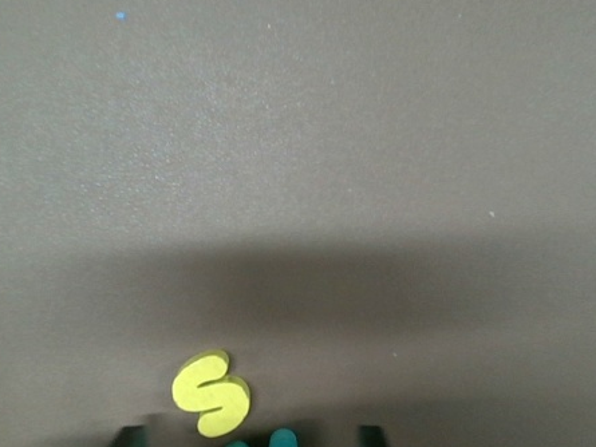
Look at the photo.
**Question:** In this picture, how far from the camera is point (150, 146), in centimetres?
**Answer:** Approximately 16 centimetres

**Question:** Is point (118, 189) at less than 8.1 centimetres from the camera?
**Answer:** No

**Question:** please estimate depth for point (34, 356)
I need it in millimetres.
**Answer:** Approximately 155 millimetres

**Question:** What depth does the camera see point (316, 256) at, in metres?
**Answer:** Approximately 0.16 metres

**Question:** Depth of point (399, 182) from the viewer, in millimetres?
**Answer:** Approximately 162 millimetres

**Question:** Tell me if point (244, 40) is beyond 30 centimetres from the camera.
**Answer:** No

